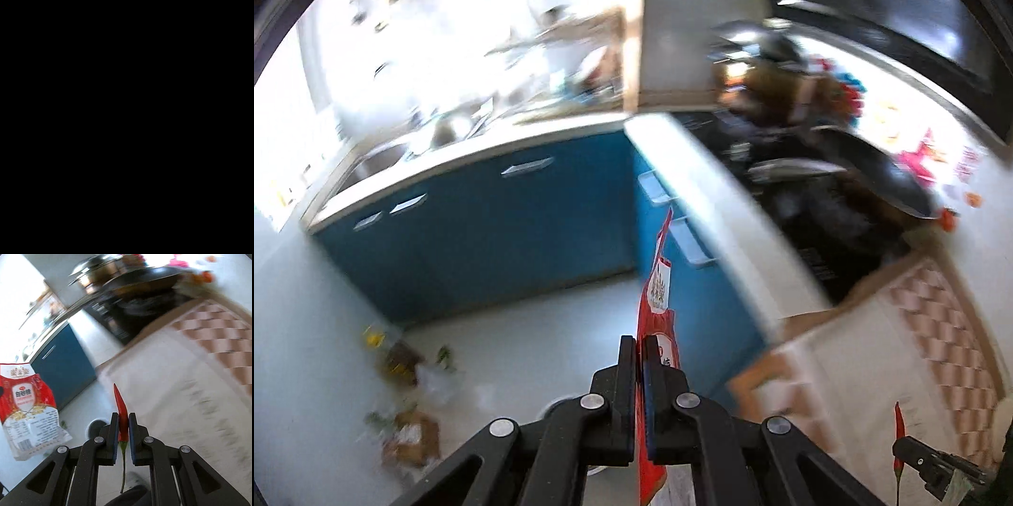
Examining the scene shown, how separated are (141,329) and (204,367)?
0.217 meters

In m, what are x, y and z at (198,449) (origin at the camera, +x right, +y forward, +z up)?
(0.137, 0.167, -0.127)

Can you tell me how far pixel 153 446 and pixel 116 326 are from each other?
0.419 metres

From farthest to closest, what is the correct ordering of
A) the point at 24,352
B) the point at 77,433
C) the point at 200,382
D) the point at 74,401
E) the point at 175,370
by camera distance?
the point at 74,401 > the point at 77,433 > the point at 24,352 > the point at 175,370 > the point at 200,382

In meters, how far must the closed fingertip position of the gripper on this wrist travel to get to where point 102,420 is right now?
0.818

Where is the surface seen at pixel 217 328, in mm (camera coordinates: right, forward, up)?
(277, 258, 160)

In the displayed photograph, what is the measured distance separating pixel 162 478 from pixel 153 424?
0.643 ft

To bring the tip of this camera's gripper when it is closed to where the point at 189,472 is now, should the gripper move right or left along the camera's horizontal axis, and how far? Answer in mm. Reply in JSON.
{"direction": "right", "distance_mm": 35}

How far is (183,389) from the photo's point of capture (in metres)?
0.233

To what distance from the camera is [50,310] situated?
70.9 centimetres

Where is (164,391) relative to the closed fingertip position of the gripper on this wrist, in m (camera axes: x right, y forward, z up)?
(0.084, 0.119, 0.017)

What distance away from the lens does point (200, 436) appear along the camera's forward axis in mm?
173

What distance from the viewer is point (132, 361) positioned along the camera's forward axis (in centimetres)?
31.2

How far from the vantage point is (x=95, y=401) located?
49.02 inches

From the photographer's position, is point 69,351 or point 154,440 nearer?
point 154,440

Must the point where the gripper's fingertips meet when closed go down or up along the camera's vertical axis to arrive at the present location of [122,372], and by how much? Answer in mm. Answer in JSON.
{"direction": "up", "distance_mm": 60}

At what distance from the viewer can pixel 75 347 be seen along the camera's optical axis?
3.157 feet

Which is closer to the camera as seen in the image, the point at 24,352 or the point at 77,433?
the point at 24,352

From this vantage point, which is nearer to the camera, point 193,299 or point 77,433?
point 193,299

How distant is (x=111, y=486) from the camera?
770mm

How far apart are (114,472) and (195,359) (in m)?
1.085

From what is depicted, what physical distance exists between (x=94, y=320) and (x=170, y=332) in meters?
0.378

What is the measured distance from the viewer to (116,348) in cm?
35.9

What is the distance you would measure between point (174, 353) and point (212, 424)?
0.187 meters

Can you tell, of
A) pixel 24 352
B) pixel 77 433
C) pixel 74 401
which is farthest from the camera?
pixel 74 401

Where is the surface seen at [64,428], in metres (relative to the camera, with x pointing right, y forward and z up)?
(-0.769, 1.273, -0.594)

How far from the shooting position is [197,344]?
262mm
